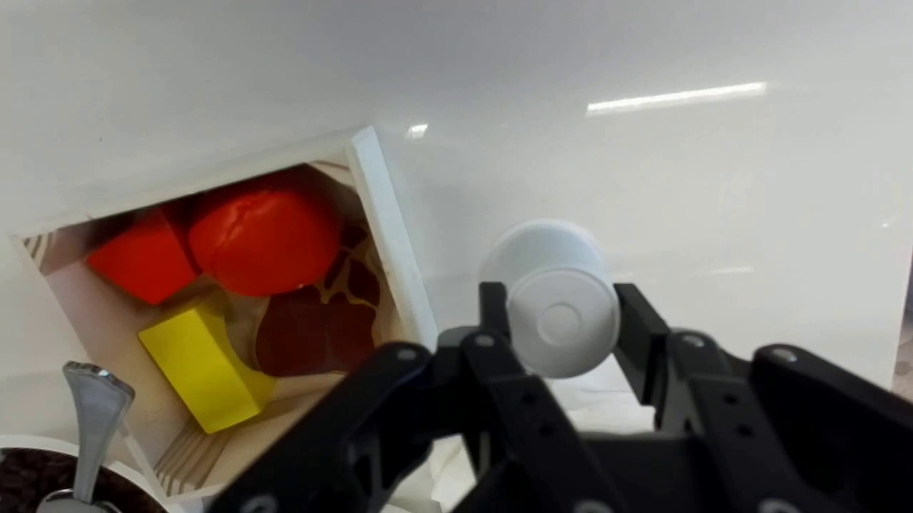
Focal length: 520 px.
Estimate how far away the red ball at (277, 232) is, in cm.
20.6
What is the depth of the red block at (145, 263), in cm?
21.4
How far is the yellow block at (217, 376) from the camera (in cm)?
24.2
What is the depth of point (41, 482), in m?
0.276
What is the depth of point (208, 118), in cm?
23.8
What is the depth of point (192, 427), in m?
0.247
